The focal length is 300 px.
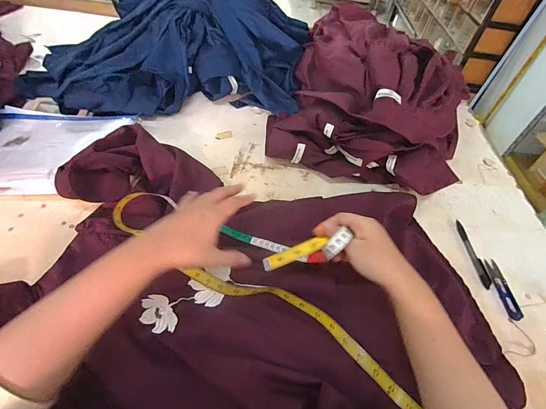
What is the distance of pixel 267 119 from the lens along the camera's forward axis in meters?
0.757

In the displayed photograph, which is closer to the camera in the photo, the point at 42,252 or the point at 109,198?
the point at 42,252

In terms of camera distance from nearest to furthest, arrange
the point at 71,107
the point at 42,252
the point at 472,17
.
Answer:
the point at 42,252 < the point at 71,107 < the point at 472,17

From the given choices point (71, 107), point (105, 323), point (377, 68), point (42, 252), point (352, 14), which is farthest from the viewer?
point (352, 14)

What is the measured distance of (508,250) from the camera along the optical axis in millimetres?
542

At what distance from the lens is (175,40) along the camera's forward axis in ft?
2.437

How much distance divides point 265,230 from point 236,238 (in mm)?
52

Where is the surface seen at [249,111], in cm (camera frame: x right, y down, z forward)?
(-6.3, -24.3, 78.1)

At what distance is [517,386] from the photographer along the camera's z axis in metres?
0.381

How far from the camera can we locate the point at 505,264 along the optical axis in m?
0.522

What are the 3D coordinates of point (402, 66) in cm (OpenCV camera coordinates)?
(26.3, -28.2, 61.0)

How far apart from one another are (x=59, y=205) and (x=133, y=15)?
1.984ft

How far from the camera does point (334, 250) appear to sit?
0.355 meters

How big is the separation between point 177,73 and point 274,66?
0.841 feet

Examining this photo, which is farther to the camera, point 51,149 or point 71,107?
point 71,107

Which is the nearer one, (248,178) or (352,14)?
(248,178)

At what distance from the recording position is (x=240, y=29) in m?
0.758

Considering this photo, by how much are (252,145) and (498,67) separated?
1.973 m

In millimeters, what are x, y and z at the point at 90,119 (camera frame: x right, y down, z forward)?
(-410, -191, 672)

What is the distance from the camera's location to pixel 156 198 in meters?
0.526

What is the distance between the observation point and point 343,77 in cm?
65.2

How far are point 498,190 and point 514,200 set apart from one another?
0.035 m

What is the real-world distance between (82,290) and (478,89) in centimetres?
243.4
